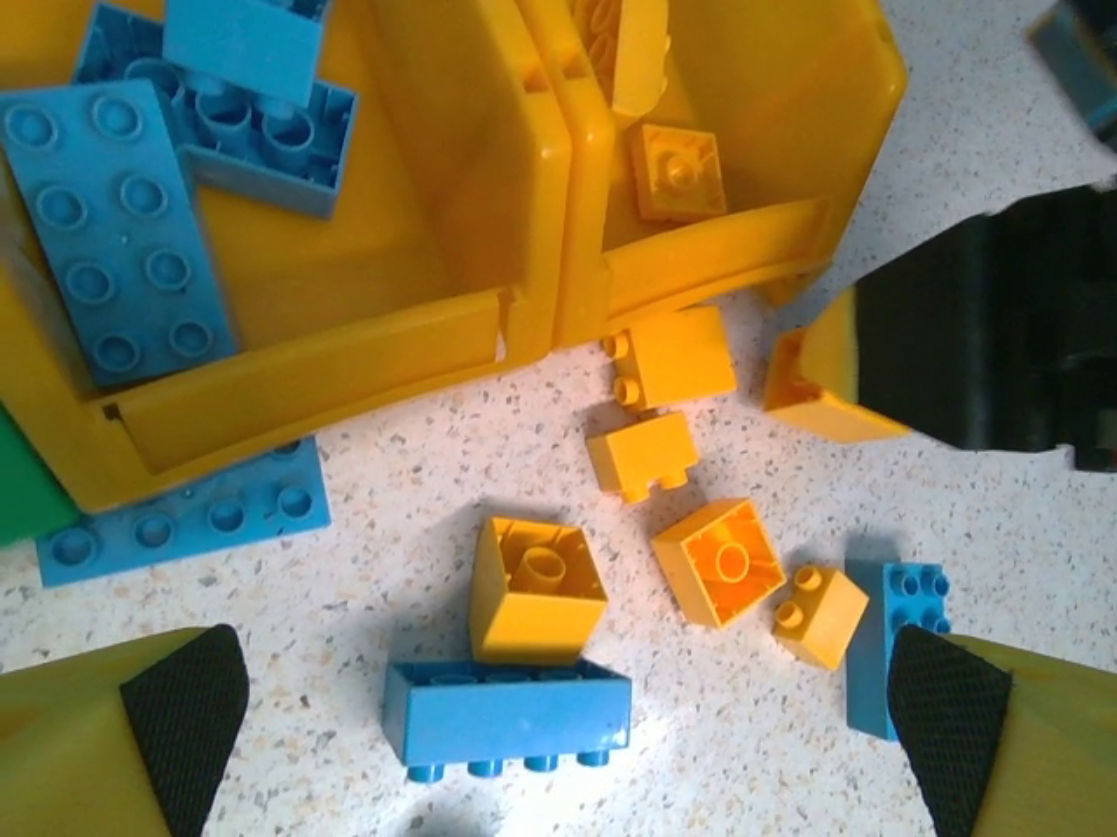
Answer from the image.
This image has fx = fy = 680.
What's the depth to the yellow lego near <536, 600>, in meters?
I'd estimate 0.185 m.

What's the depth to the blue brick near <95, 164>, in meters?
I'd estimate 0.146 m.

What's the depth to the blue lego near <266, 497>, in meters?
I'd estimate 0.172 m.

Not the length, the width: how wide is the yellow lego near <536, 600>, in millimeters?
roughly 39 mm

